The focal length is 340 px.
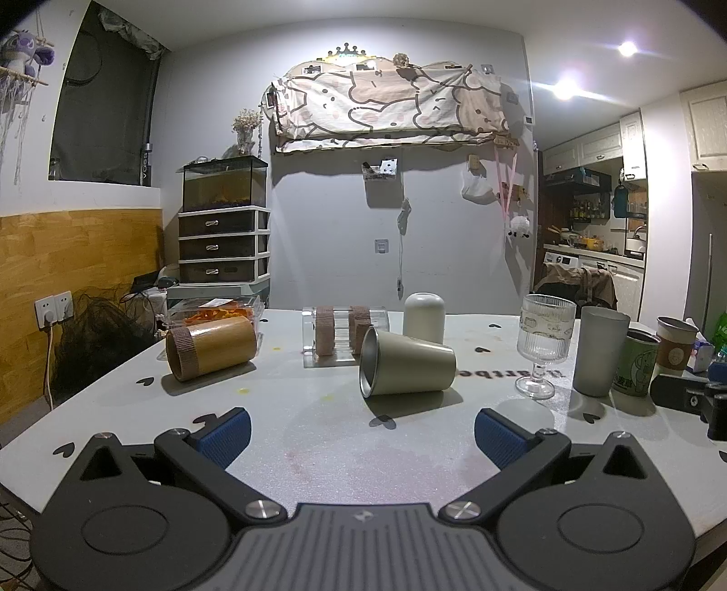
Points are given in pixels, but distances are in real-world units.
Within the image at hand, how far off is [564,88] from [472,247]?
1451 mm

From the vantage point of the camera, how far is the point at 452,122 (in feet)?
3.692

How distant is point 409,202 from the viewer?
4.167 ft

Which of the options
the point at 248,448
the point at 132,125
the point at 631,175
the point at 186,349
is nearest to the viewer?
the point at 248,448

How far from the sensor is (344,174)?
124.6 cm

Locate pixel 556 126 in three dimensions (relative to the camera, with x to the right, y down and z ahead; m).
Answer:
(1.615, -1.714, 2.095)

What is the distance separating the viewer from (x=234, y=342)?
1.474ft

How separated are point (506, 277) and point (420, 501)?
1.278 meters

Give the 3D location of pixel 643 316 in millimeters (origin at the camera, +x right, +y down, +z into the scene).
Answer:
(1777, -99, 1596)

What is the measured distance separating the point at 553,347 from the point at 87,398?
1.988 feet

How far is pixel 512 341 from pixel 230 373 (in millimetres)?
498

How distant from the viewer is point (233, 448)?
119 mm

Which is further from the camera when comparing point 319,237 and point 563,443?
point 319,237

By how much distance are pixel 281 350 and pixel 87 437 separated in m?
0.335

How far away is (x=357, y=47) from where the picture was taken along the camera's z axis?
1.067m

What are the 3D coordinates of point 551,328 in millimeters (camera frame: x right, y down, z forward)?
(223, -4, 357)

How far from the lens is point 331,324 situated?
0.487 meters

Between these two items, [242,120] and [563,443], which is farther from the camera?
[242,120]

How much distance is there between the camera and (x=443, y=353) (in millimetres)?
397

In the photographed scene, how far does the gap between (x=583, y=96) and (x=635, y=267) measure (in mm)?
1193

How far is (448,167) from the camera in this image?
121.5cm

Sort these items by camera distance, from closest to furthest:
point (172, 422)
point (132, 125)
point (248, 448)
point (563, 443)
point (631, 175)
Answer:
1. point (563, 443)
2. point (248, 448)
3. point (172, 422)
4. point (132, 125)
5. point (631, 175)

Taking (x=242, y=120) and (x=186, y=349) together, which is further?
(x=242, y=120)
